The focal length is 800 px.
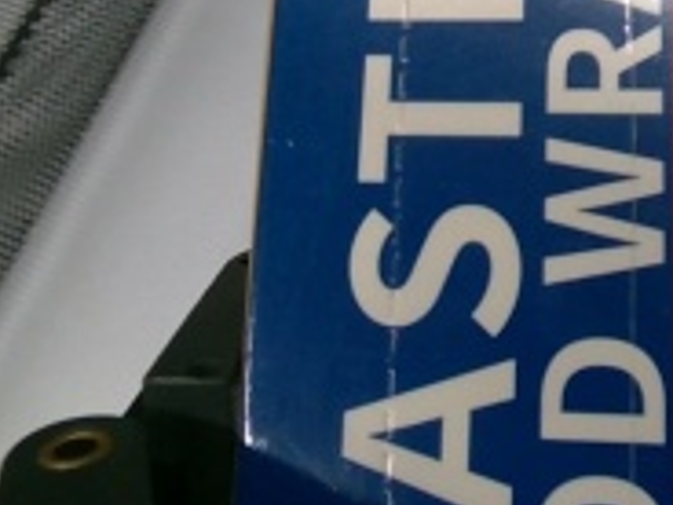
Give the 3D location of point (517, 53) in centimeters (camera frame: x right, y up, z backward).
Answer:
(1.7, 1.8, -7.1)

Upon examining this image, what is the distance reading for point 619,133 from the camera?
2.66 inches

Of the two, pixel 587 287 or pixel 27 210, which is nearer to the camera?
pixel 587 287

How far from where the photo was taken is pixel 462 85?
72 mm

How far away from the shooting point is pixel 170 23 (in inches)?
11.52

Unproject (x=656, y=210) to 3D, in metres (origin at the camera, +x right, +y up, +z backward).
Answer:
(0.028, 0.004, -0.066)

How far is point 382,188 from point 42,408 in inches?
8.72

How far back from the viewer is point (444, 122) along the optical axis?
0.07 meters

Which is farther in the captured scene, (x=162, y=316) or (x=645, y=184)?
(x=162, y=316)

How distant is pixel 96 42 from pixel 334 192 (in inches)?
8.57

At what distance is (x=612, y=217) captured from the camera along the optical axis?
67 mm

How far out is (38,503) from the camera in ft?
0.22

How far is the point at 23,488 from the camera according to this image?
6.9 centimetres

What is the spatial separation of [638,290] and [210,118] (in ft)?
0.75

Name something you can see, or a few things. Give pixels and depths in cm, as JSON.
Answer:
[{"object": "box", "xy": [535, 254], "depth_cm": 6.8}]

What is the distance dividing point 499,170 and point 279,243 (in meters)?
0.02

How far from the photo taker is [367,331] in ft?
0.23
